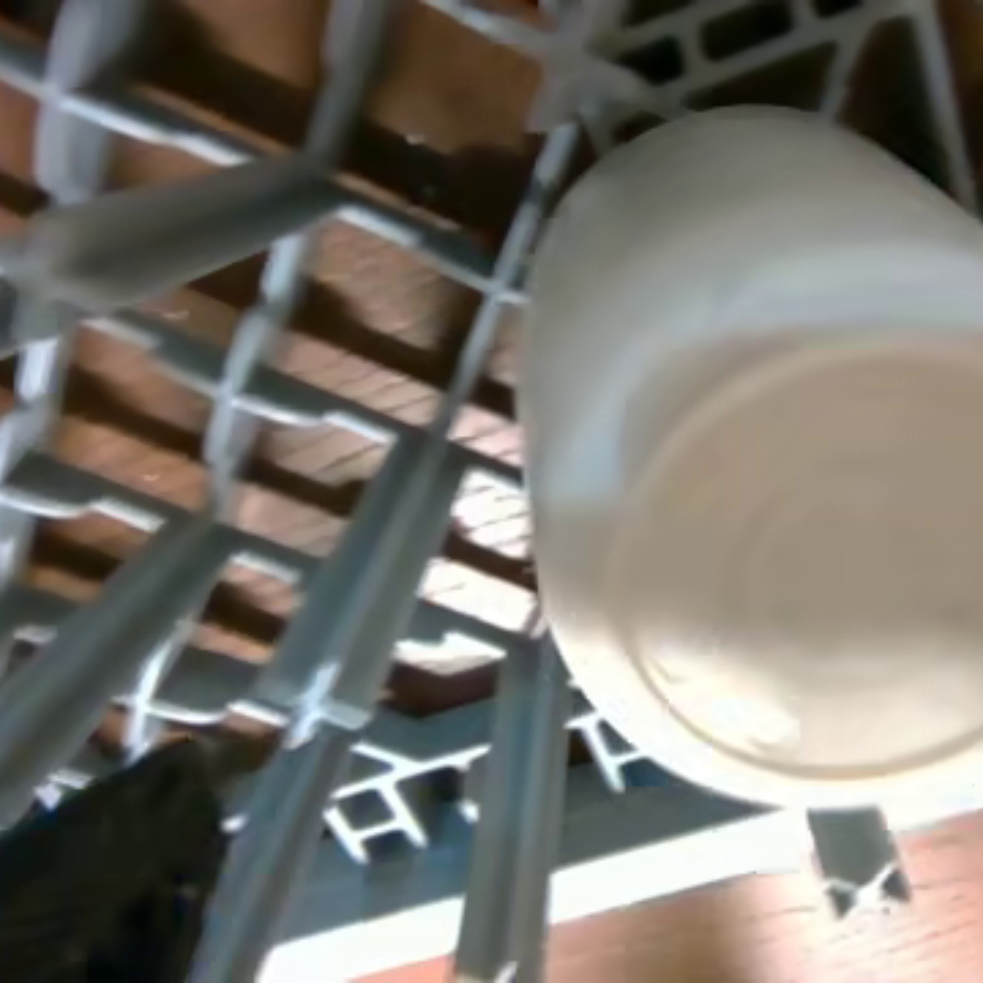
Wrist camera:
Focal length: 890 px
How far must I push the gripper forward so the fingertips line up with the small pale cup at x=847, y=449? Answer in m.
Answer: Roughly 0.006 m ahead of the tips.
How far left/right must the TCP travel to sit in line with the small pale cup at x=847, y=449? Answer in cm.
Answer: Estimate: 2.2 cm right.
